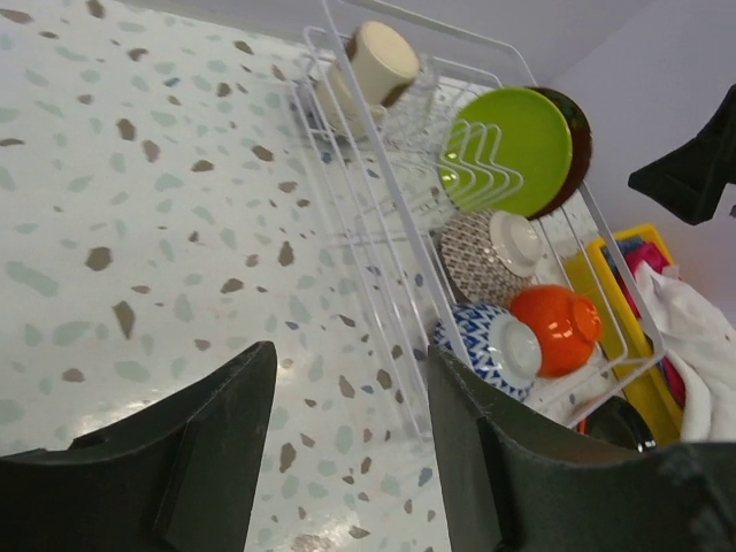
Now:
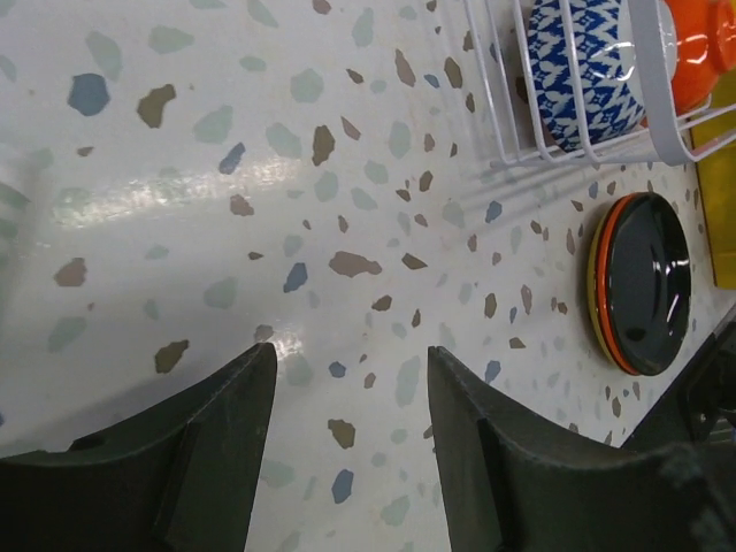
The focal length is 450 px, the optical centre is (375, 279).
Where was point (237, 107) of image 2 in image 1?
hidden
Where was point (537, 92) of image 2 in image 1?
hidden
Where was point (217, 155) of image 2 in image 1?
hidden
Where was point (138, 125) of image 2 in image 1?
hidden
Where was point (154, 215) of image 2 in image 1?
hidden
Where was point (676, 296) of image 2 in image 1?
hidden
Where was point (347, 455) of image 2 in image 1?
out of view
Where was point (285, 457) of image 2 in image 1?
out of view
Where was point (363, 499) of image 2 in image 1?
out of view
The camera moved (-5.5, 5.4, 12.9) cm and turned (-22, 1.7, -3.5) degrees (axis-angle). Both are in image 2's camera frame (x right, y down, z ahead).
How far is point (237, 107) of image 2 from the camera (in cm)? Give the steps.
Same point in image 1: hidden, so can't triangulate
Depth ≈ 19.1 cm
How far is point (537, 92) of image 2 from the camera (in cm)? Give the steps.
Same point in image 1: hidden, so can't triangulate
Depth ≈ 27.8 cm
